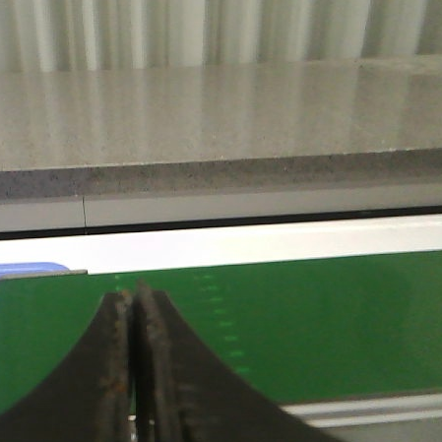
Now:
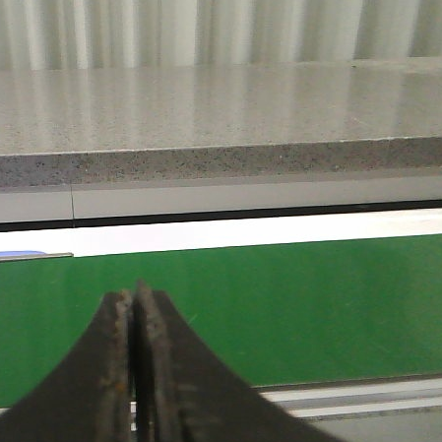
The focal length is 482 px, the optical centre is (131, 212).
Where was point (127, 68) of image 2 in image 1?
[135, 70]
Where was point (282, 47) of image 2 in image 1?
[288, 47]
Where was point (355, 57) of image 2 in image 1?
[363, 55]
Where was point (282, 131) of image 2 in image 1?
[287, 141]
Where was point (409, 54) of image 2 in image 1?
[416, 51]
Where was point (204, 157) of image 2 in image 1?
[211, 169]
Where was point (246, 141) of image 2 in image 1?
[252, 152]
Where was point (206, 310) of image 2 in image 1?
[213, 327]
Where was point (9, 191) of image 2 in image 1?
[24, 202]
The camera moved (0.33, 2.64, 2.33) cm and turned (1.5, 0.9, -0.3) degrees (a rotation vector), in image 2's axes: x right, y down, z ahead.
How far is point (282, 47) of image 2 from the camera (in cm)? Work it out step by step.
In image 1: (288, 47)
Lens distortion: small
With the camera's turn undone = (288, 47) rotated by (-1.5, -0.9, 0.3) degrees = (279, 63)
Shift in y = 63 - 47 = 16 px
Pixels from centre = 63 - 212 = -149 px
Depth = (focal length · move down - pixels from centre · move ahead) / shift = (482 · 2.64 - (-149) · 2.33) / 16 = (1272.48 - (-347.17)) / 16 = 1619.65 / 16 = 101.2 cm
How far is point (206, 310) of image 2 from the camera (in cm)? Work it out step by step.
In image 1: (213, 327)
Lens distortion: small
With the camera's turn undone = (213, 327) rotated by (-1.5, -0.9, 0.3) degrees = (205, 341)
Shift in y = 341 - 310 = 31 px
Pixels from centre = 341 - 212 = 129 px
Depth = (focal length · move down - pixels from centre · move ahead) / shift = (482 · 2.64 - 129 · 2.33) / 31 = (1272.48 - 300.57) / 31 = 971.91 / 31 = 31.4 cm
